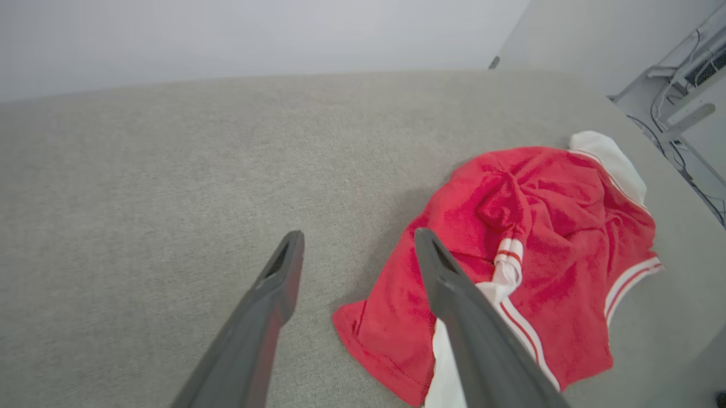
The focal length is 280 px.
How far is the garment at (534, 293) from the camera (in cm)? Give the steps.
True size ~ 22.2 cm
Endpoints: (427, 204), (611, 357)
Size in the image = sqrt((611 - 427)**2 + (357 - 204)**2) = 239 px
Distance from the camera = focal length * true size / size in the image = 280 * 22.2 / 239 = 26.0 cm
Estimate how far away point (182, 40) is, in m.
0.394
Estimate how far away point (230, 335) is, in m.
0.065
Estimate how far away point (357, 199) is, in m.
0.281
